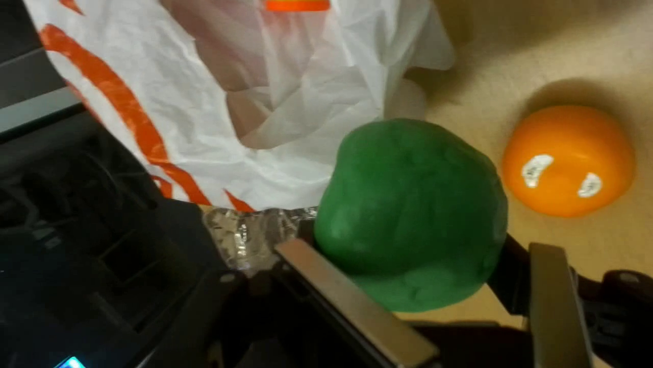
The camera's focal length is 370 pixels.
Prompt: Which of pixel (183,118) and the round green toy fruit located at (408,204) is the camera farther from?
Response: pixel (183,118)

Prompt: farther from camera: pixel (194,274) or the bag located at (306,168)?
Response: pixel (194,274)

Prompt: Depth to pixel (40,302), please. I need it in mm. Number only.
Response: 2464

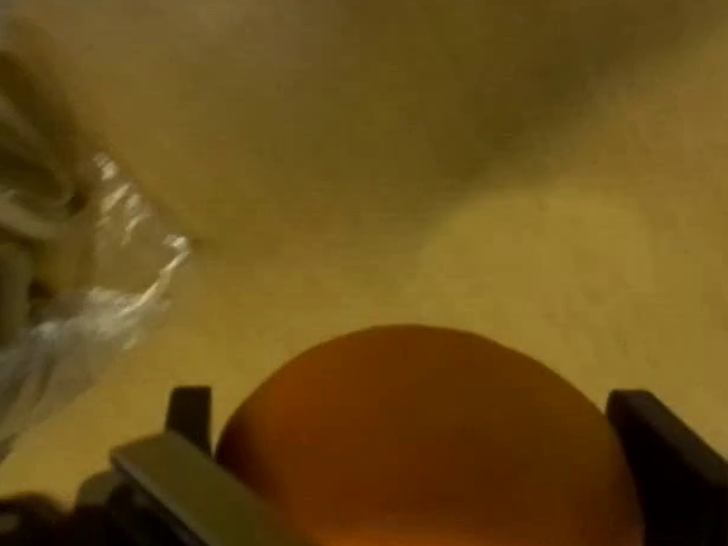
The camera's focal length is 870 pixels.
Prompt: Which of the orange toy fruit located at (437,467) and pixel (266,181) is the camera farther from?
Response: pixel (266,181)

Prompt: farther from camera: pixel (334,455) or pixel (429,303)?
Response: pixel (429,303)

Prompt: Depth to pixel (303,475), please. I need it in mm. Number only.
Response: 127

